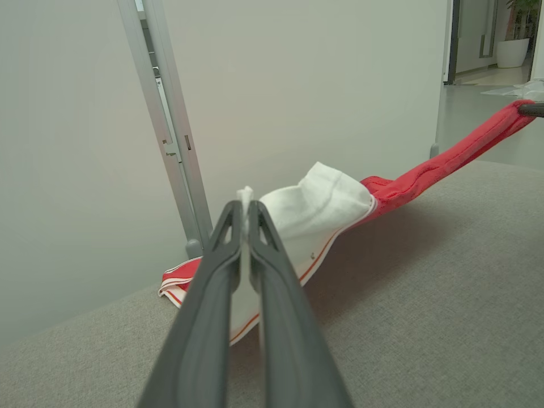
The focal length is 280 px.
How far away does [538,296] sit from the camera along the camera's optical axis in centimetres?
29.2

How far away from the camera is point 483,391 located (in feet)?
0.718

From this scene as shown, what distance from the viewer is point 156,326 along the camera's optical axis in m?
0.299

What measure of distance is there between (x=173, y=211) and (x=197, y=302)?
63.1cm

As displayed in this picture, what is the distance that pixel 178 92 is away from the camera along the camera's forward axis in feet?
1.890

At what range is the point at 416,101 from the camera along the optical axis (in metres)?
1.016

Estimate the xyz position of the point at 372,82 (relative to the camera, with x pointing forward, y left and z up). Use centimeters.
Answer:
(87.1, -30.3, 37.2)

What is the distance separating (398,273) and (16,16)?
70.4cm

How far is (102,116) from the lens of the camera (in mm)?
510

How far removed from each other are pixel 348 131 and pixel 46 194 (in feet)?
2.664

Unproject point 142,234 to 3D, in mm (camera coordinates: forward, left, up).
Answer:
(631, 308, -74)

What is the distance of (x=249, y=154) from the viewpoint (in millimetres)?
722

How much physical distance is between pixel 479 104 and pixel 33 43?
3.304 meters

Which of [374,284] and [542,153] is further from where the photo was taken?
[542,153]

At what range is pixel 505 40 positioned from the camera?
12.546 ft

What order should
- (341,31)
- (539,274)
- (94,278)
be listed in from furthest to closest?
1. (341,31)
2. (94,278)
3. (539,274)

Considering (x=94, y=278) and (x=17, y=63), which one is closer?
(x=17, y=63)

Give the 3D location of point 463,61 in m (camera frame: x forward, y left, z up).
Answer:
(3.896, -2.562, 1.918)

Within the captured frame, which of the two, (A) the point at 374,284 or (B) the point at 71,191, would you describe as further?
(B) the point at 71,191

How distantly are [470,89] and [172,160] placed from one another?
400.4 centimetres

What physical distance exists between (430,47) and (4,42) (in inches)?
45.99

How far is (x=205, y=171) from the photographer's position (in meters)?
0.670

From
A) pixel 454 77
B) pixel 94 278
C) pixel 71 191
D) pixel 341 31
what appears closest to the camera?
pixel 71 191
